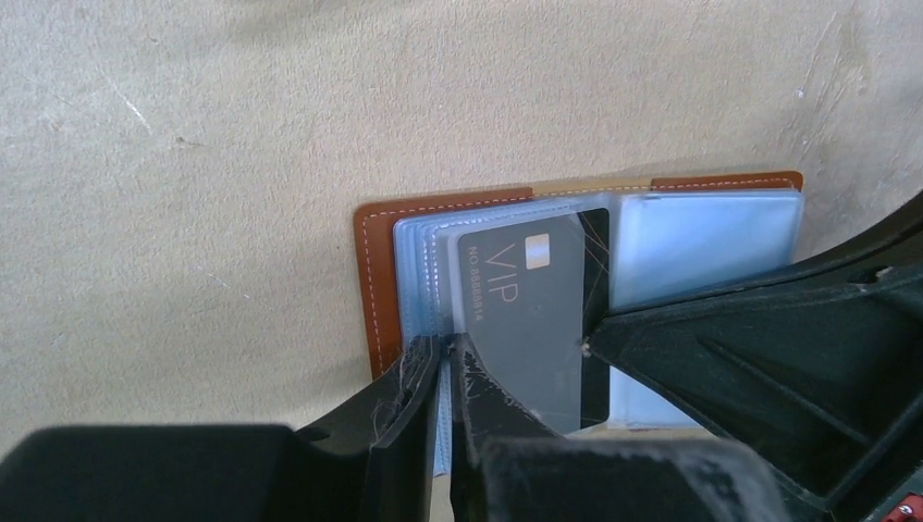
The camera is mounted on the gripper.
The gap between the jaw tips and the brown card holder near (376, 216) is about 4.5 centimeters.
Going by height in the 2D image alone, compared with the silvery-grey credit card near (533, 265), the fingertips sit lower.
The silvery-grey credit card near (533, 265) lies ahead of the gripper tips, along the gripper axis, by 2.3 centimeters.
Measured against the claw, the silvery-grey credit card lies right.
